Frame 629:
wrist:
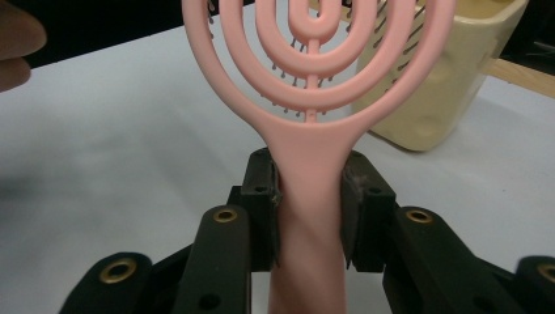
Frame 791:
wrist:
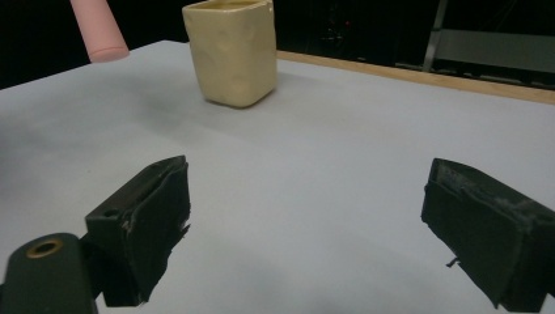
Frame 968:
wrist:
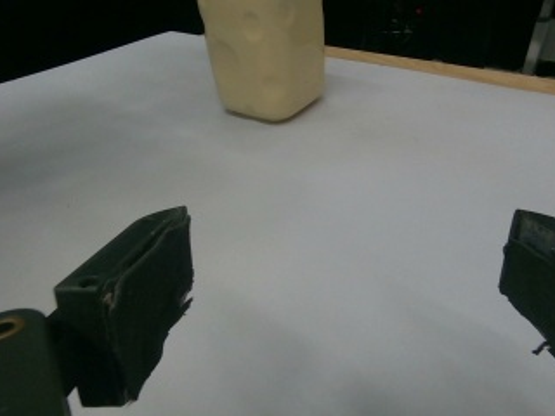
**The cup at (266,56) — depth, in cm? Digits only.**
29.2

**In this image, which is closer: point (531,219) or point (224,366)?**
point (531,219)

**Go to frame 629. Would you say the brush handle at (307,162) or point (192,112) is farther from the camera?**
point (192,112)

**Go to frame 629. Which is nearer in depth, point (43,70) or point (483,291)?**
point (483,291)

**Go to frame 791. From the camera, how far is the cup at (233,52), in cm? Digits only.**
30.0

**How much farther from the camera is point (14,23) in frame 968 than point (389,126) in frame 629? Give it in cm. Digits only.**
48.1

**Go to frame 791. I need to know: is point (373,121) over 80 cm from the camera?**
No.

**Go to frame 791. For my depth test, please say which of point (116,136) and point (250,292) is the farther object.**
point (116,136)

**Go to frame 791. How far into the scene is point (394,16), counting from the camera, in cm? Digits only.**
149.7

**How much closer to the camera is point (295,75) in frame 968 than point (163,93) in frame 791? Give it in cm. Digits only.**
9.1

